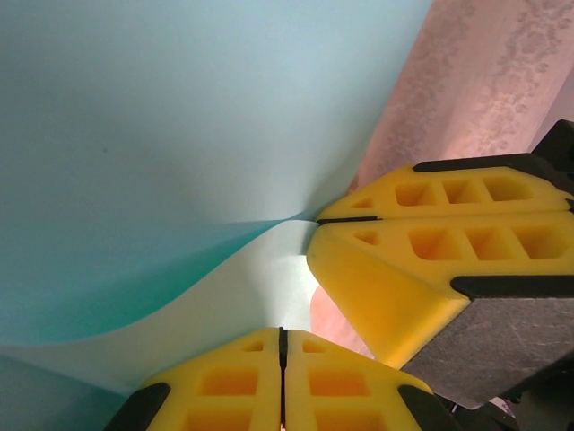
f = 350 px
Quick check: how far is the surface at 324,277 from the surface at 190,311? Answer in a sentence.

The actual distance between the surface at 324,277 and the surface at 190,311 is close to 4.0 cm.

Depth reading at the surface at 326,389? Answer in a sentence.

The estimated depth of the surface at 326,389 from the camera is 7.3 cm.

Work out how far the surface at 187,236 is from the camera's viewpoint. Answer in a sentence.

The surface at 187,236 is at a depth of 6.6 cm.

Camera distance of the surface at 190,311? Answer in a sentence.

Seen from the camera, the surface at 190,311 lies at a depth of 7.3 cm.

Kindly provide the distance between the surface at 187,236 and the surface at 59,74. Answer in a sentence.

Measured in 3D, the distance from the surface at 187,236 to the surface at 59,74 is 3.4 cm.

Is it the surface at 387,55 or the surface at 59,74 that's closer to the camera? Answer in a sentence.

In the comparison between the surface at 387,55 and the surface at 59,74, the closer to the camera is the surface at 59,74.

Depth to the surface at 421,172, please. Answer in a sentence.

The distance between the lens and the surface at 421,172 is 10.5 cm.

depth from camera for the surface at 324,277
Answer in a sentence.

Relative to the camera, the surface at 324,277 sits at a depth of 9.9 cm.

